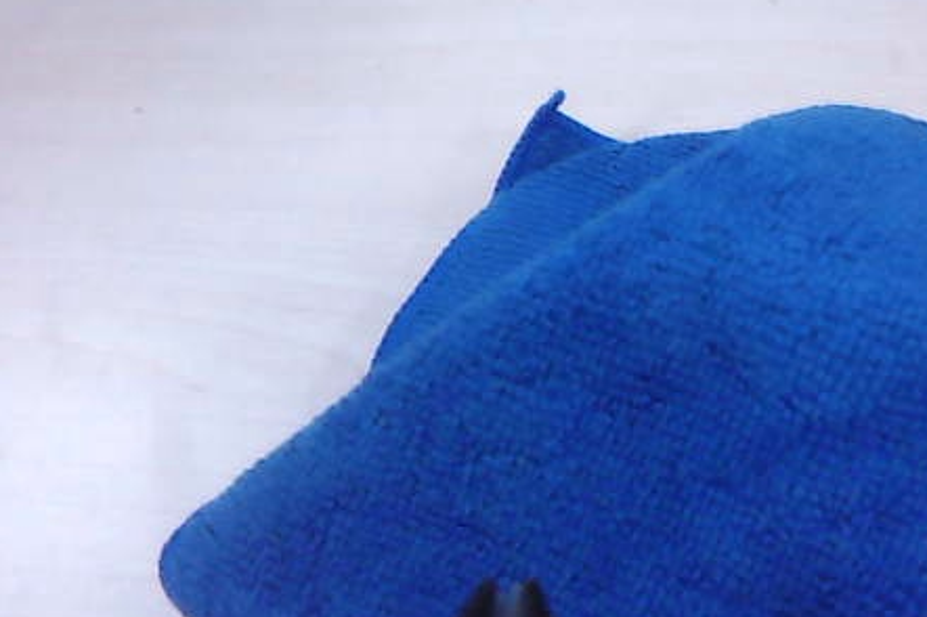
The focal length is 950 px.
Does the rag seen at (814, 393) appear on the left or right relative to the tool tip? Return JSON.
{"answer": "right"}
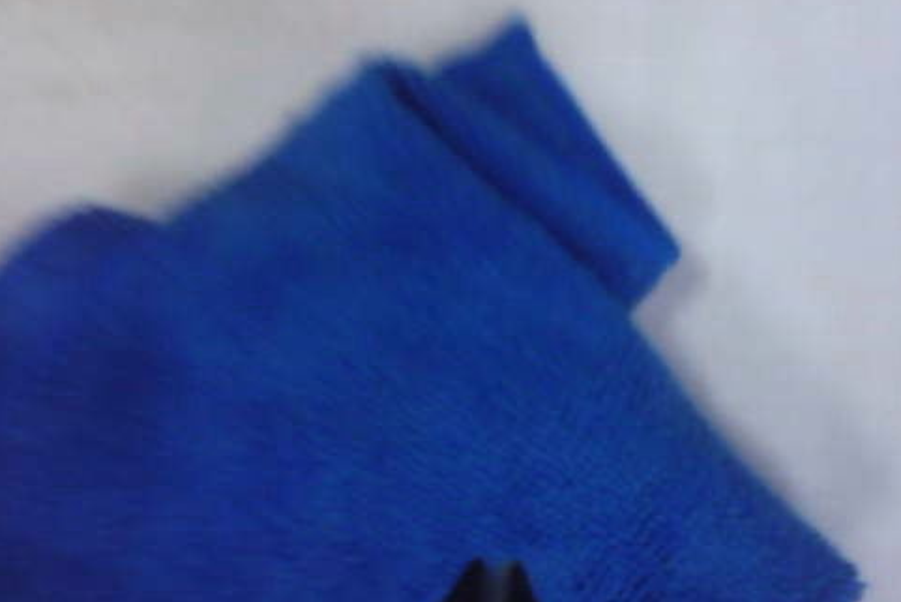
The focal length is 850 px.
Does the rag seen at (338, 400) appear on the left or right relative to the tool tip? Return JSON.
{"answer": "left"}
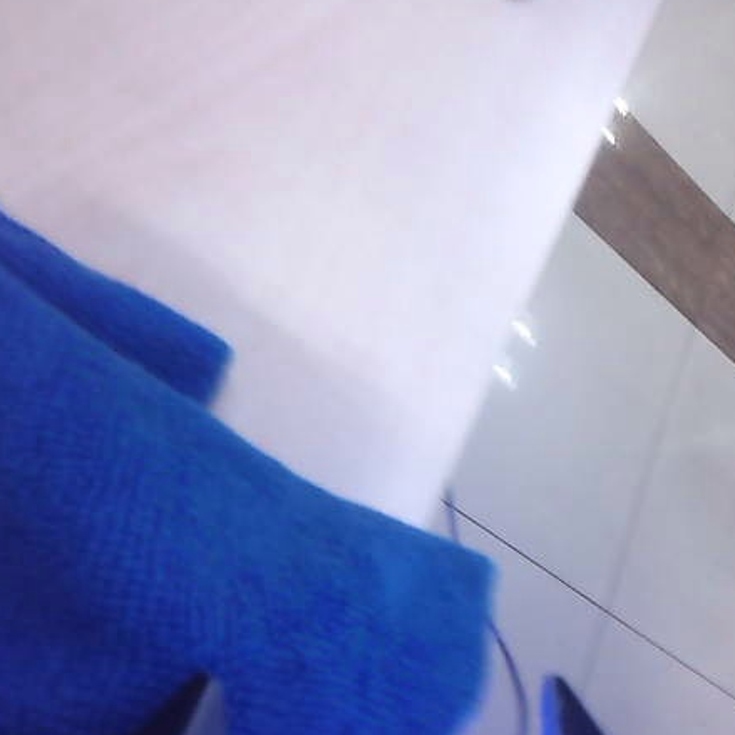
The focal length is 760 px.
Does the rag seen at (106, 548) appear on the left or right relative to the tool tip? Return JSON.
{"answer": "left"}
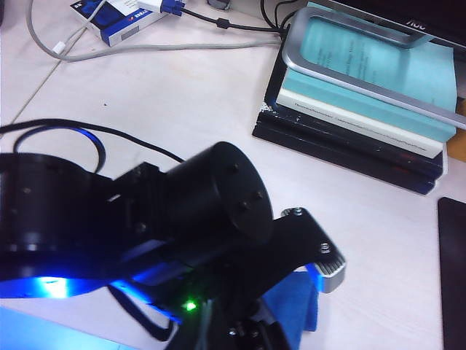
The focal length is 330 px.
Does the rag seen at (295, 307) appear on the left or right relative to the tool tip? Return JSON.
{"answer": "right"}
